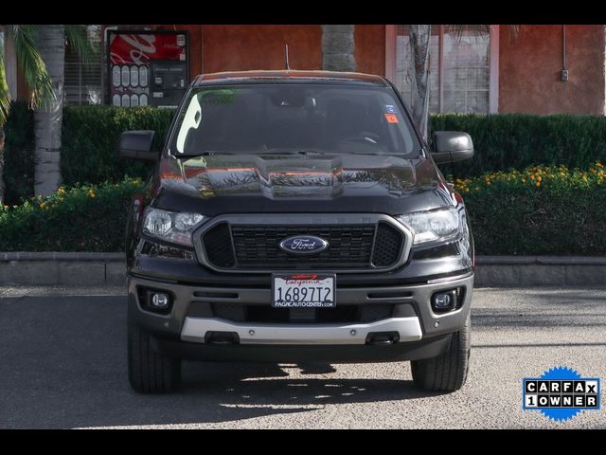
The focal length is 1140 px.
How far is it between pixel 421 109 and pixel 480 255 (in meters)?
3.12

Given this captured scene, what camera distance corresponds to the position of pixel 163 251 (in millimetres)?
6102

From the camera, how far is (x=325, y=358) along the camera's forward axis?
6059mm

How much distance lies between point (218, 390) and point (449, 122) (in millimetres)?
8645

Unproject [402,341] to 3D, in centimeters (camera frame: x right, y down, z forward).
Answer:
(52, 60, 602)

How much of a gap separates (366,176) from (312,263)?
772 mm

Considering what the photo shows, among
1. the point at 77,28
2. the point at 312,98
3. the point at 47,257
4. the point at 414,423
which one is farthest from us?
the point at 77,28

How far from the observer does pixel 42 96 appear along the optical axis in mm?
12820

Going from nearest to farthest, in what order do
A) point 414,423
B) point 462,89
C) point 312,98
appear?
1. point 414,423
2. point 312,98
3. point 462,89

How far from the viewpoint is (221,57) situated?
58.6 feet

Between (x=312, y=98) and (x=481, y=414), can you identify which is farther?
(x=312, y=98)

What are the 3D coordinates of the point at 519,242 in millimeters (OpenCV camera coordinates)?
(2111, 143, 11172)

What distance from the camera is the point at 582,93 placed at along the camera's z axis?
58.9 feet

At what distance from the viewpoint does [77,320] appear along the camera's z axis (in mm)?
9172

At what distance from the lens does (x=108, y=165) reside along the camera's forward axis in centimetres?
1407

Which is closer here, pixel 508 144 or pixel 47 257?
pixel 47 257

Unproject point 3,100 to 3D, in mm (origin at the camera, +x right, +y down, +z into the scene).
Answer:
(-3121, -1316, 11922)

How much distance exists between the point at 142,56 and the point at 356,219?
12.9m

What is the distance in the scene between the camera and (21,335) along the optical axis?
28.2 ft

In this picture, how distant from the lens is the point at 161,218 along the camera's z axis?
6199mm

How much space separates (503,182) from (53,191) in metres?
5.38

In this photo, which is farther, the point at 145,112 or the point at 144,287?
the point at 145,112

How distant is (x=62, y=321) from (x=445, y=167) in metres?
6.48
